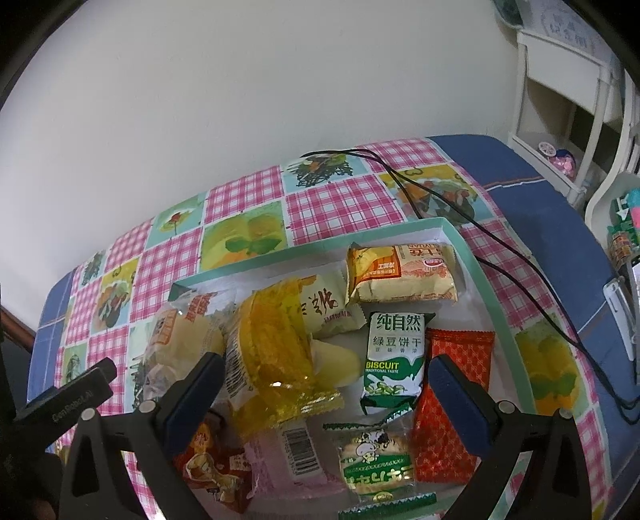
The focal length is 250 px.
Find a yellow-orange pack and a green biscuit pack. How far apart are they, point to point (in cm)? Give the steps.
Yellow-orange pack: pixel (400, 274), depth ≈ 17.4 cm
Green biscuit pack: pixel (394, 356), depth ≈ 15.5 cm
Offset in the image plane ≈ 5.6 cm
Depth offset = 17.4 - 15.5 = 1.9 cm
Distance = sqrt(offset in the image plane^2 + depth offset^2) = sqrt(5.6^2 + 1.9^2) = 5.9 cm
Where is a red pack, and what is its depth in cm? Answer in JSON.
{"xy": [438, 433], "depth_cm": 12.5}
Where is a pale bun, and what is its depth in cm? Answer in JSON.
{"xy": [180, 340], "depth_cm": 13.5}
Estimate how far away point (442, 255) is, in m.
0.178
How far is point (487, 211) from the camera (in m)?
0.242
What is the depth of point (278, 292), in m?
0.160
